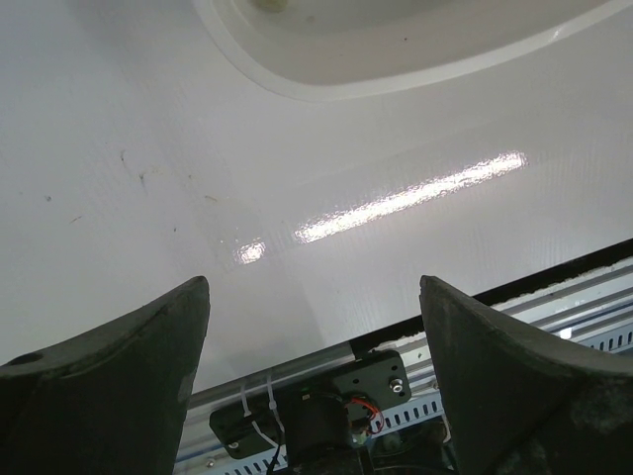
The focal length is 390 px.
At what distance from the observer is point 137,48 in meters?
0.238

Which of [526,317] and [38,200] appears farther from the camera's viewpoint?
[526,317]

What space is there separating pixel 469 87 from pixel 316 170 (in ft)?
0.418

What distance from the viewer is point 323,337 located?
361mm

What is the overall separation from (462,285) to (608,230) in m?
0.147

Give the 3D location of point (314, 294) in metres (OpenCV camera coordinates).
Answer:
(-0.005, 0.049, 0.338)

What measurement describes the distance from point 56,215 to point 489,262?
0.356m

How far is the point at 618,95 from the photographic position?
0.985 ft

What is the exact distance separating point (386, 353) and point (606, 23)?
32.2 cm

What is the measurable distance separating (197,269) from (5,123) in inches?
6.21

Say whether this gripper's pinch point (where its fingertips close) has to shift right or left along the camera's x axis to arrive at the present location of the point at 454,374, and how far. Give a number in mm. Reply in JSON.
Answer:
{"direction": "right", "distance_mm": 42}

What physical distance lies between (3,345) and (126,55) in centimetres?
25.7

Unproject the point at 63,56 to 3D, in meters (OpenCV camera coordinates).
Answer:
(-0.157, -0.111, 0.234)

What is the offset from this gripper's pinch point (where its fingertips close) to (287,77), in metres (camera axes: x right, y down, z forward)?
(-0.013, -0.096, 0.037)

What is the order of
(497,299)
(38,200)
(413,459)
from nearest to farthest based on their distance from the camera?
1. (38,200)
2. (497,299)
3. (413,459)

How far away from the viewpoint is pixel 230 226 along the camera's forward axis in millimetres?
299

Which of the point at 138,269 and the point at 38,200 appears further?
the point at 138,269

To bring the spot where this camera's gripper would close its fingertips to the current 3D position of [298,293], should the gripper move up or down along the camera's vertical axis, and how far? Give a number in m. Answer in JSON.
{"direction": "down", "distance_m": 0.029}

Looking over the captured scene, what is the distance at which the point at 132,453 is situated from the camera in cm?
8.7

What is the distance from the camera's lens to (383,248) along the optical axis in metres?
0.329

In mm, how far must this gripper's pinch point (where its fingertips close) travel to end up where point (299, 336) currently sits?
220

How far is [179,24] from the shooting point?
236 mm

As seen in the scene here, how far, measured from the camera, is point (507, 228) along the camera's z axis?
339 mm

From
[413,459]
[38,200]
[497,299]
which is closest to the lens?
[38,200]

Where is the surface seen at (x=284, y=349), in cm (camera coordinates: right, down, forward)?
(-3.3, 10.4, 36.0)

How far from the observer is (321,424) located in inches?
13.40

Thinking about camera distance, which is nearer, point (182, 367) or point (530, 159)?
point (182, 367)
